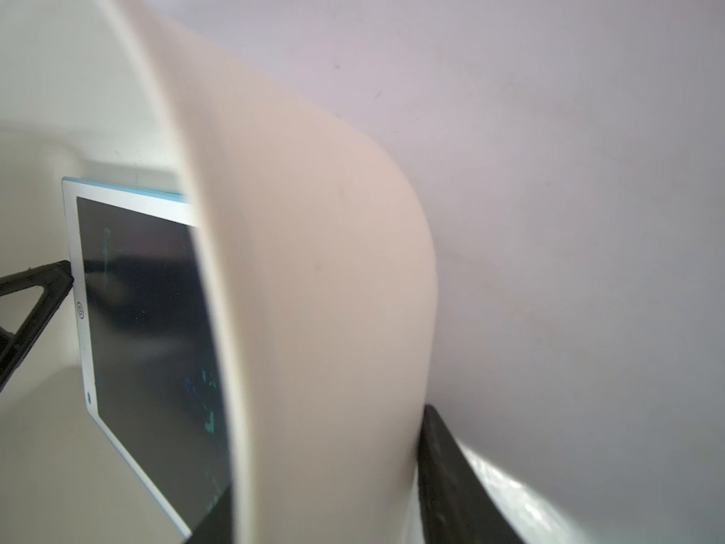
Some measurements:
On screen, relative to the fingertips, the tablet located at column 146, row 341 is higher.
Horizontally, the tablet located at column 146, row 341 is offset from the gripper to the left.
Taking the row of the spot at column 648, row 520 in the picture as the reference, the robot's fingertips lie above it.
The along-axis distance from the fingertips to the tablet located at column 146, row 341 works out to 0.072 m.
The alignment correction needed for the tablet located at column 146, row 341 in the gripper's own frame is 0.114 m left and 0.027 m down.
